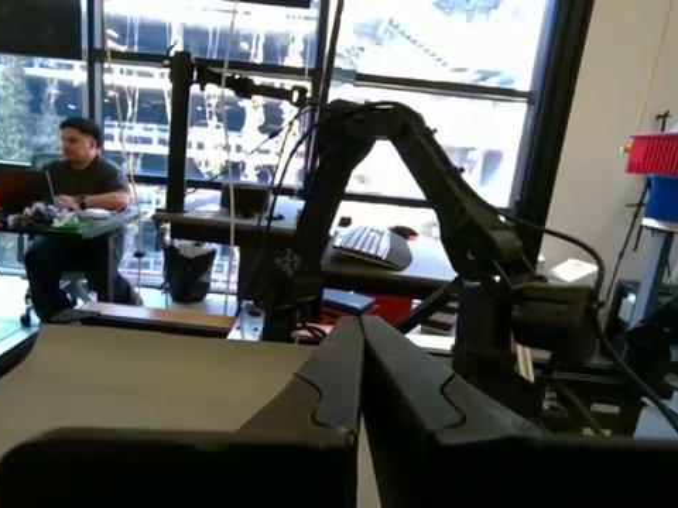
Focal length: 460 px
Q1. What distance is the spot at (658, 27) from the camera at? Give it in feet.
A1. approximately 9.9 feet

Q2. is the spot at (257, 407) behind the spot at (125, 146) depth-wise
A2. no

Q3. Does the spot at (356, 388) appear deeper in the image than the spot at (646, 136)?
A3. no

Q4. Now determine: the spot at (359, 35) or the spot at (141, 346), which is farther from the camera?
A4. the spot at (359, 35)

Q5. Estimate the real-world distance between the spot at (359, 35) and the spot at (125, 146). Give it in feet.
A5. approximately 5.9 feet

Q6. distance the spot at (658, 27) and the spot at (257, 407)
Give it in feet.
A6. approximately 11.8 feet

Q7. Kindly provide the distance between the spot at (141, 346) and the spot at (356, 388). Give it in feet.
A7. approximately 2.3 feet

